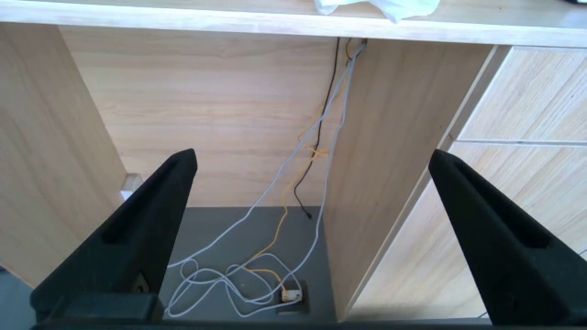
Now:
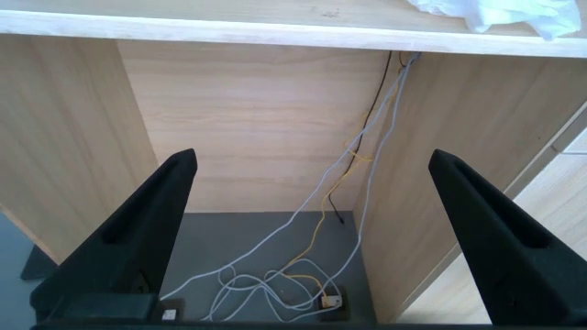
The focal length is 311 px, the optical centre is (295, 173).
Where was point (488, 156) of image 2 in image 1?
[408, 147]
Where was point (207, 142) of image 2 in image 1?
[167, 136]
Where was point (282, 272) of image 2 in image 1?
[245, 266]
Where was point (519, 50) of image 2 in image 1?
[365, 33]
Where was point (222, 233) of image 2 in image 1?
[188, 227]
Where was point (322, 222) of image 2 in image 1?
[285, 217]
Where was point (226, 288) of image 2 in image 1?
[186, 281]
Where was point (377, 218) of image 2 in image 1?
[336, 213]
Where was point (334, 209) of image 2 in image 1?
[300, 204]
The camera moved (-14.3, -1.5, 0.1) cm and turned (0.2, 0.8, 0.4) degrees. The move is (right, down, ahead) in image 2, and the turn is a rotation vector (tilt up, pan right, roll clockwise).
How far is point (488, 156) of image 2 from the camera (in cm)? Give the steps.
Match in image 1: (408, 147)
Lens distortion: small
Corrected for the turn = (408, 147) rotated by (-0.2, -0.8, -0.4) degrees = (403, 147)
Disparity in x = 403 - 488 = -85 px
Pixels from centre = 403 - 295 = 108 px
Depth = (focal length × move right - pixels from centre × move ahead) / disparity = (311 × (-14.3) - 108 × 0.1) / (-85) = (-4447.3 - 10.8) / (-85) = -4458.1 / (-85) = 52.4 cm
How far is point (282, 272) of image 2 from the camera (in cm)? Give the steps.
Match in image 1: (245, 266)
Lens distortion: small
Corrected for the turn = (245, 266) rotated by (-0.2, -0.8, -0.4) degrees = (241, 268)
Disparity in x = 241 - 282 = -41 px
Pixels from centre = 241 - 295 = -54 px
Depth = (focal length × move right - pixels from centre × move ahead) / disparity = (311 × (-14.3) - (-54) × 0.1) / (-41) = (-4447.3 - (-5.4)) / (-41) = -4441.9 / (-41) = 108.3 cm
